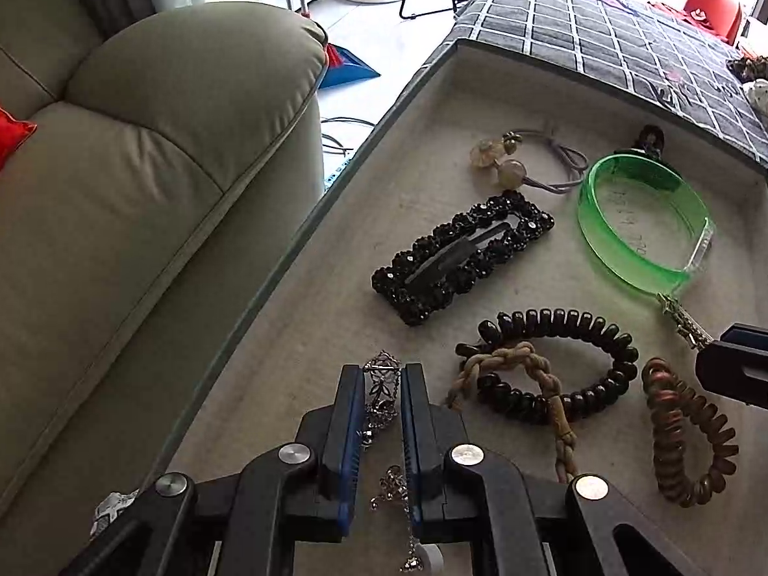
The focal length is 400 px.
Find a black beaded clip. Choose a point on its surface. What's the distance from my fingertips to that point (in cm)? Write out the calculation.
Where the fingertips would meet: pixel (383, 378), depth ≈ 13.1 cm
Black beaded clip: pixel (446, 262), depth ≈ 14.8 cm
Ahead = object depth − fingertip depth = 14.8 − 13.1 = 1.7 cm
Right of the fingertips ≈ 2.3 cm
Down from the fingertips ≈ -3.9 cm
Distance = √(ahead² + right² + down²) = √(1.7² + 2.3² + (-3.9)²) = 4.8 cm
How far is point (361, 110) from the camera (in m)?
1.112
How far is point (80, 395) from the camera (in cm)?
30.0
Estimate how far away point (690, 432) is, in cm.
11.2
